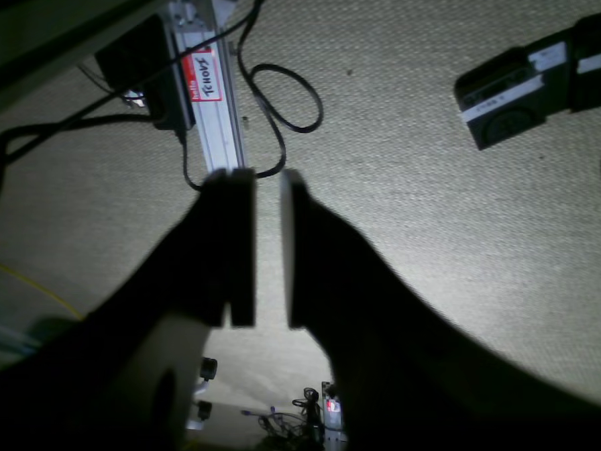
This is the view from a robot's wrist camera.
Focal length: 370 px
- closer to camera: the spot at (x=271, y=11) or the spot at (x=259, y=410)?
- The spot at (x=271, y=11)
- Where along the depth axis is the labelled rail at (x=212, y=109), counting from the camera? No need to be exact. Spell it out.
- Twenty-three inches
- Of the spot at (x=512, y=19) and the spot at (x=265, y=167), which lies nearer to the camera?
- The spot at (x=512, y=19)
- Using depth, how far is the labelled rail at (x=212, y=109) from the spot at (x=512, y=19)? No need to be exact. Spell it out.
- Eighteen inches
- What's the camera's distance to the spot at (x=246, y=30)? No need to be exact. Spell it out.
- Twenty-three inches
- What's the spatial distance between the spot at (x=402, y=113) and the spot at (x=246, y=30)? No need to be exact. Spell it out.
- Twelve inches
- Find the distance between the spot at (x=527, y=158) and the camera. No need to be exact. Spell it out.
- Twenty-seven inches
- depth from camera for the spot at (x=402, y=113)
No need to be exact. Spell it out.
- Twenty-six inches
